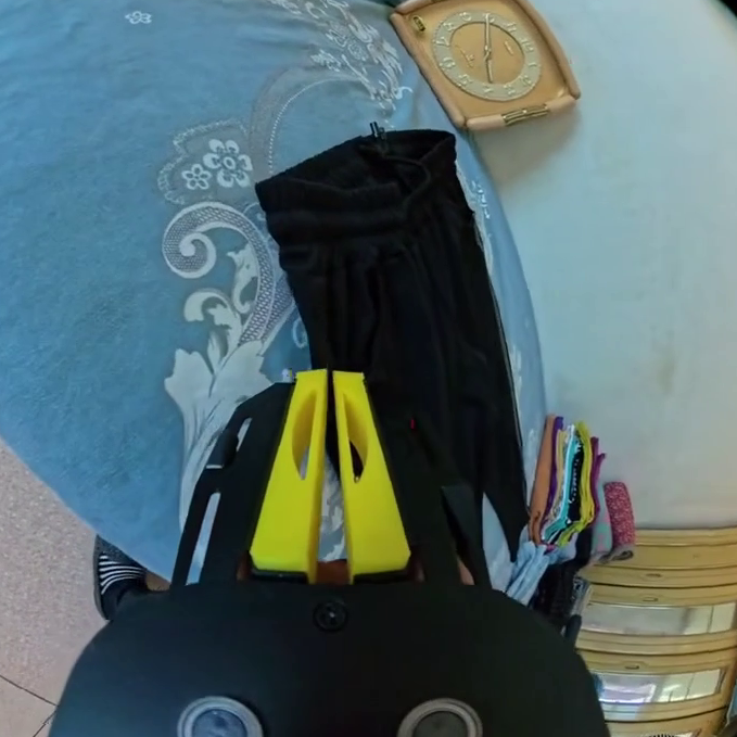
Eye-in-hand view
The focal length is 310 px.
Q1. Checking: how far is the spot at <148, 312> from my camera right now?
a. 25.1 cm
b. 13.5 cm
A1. b

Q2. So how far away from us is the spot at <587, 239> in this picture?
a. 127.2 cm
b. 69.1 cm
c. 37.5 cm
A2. b

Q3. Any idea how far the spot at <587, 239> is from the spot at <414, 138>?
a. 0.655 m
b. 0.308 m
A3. a

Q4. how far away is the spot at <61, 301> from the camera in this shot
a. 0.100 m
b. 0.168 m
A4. a

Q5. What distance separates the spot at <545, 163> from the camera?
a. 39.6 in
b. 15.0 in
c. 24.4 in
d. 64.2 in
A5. c

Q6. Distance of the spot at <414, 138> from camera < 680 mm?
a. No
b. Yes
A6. b

